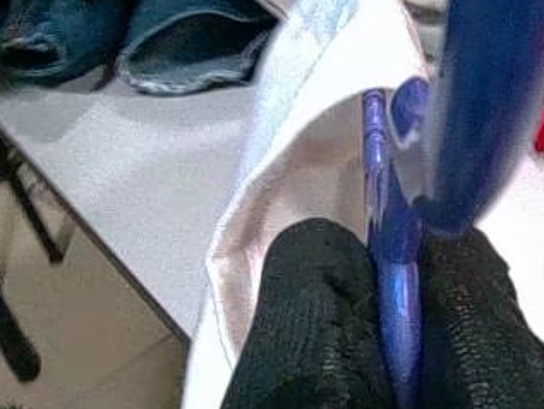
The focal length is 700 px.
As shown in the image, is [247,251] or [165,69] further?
[165,69]

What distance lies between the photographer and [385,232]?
7.5 centimetres

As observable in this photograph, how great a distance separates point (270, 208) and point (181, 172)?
24.2cm

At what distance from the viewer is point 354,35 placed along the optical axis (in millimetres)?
143

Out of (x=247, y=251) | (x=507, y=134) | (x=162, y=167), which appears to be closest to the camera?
(x=507, y=134)

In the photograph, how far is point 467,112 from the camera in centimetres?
5.7

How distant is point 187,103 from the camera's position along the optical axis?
411mm

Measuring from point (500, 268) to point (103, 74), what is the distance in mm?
401

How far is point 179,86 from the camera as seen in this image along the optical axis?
414 millimetres

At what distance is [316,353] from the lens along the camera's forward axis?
0.062m

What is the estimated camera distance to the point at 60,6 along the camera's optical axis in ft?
1.338

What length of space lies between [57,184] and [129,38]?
0.094m

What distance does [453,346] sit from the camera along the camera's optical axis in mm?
64

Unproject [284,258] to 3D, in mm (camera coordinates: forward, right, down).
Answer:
(76, 1, 6)

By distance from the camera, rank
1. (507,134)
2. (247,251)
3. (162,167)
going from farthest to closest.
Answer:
(162,167), (247,251), (507,134)

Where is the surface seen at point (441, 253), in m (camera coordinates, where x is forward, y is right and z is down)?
(0.074, 0.018, 0.005)

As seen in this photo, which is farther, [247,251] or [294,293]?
[247,251]

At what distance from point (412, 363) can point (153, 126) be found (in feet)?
1.149

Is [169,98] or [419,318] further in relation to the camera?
[169,98]

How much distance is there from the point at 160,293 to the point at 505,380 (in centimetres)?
27.3

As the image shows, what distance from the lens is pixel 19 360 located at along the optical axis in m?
1.109

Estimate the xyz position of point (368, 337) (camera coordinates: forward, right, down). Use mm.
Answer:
(67, 9, 13)
